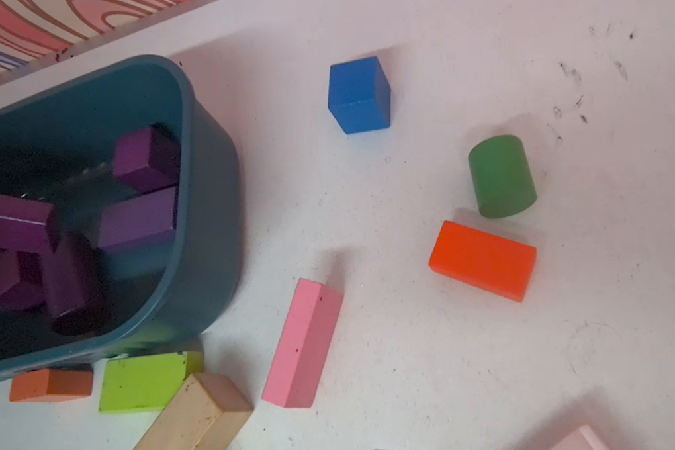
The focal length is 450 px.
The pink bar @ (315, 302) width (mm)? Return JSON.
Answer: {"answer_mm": 27}
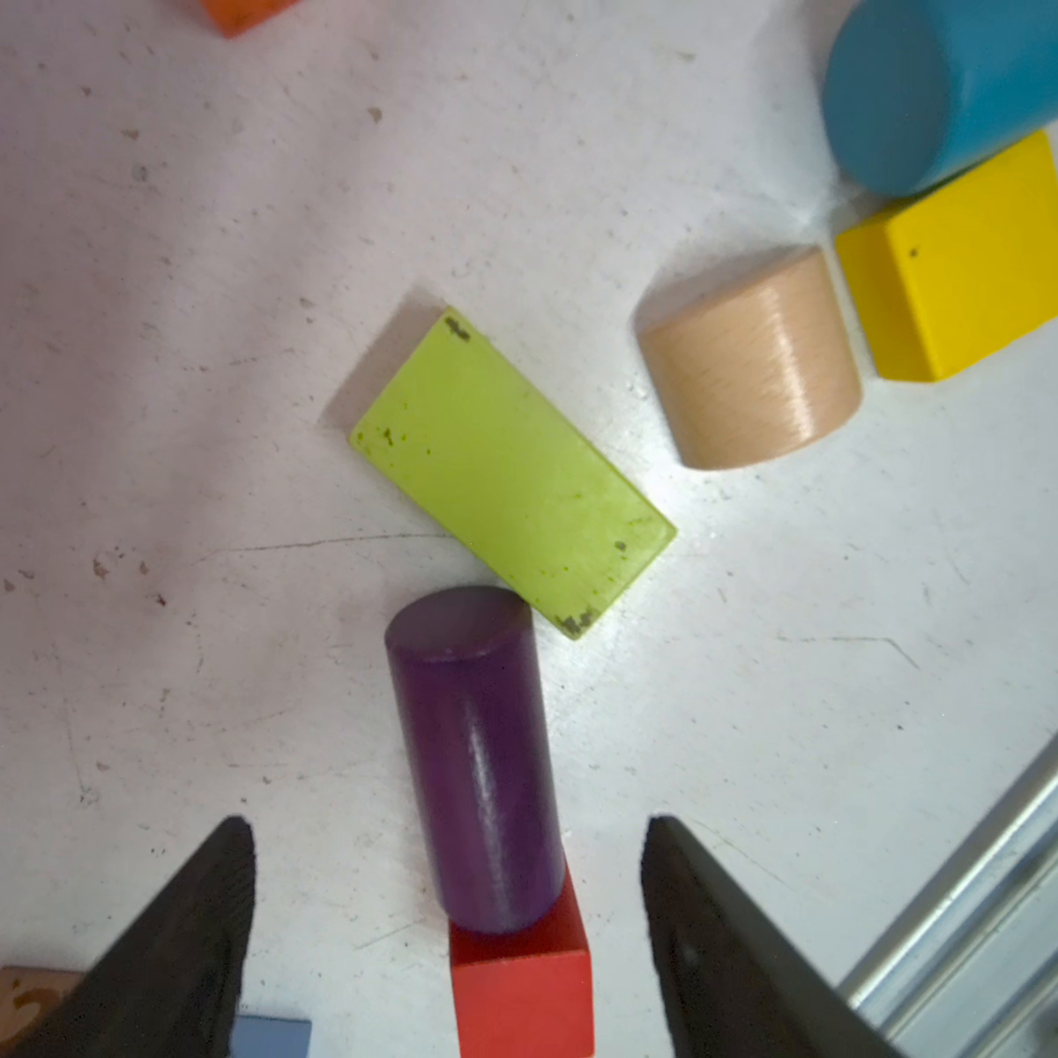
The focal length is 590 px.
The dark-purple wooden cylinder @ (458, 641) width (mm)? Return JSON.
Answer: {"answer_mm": 27}
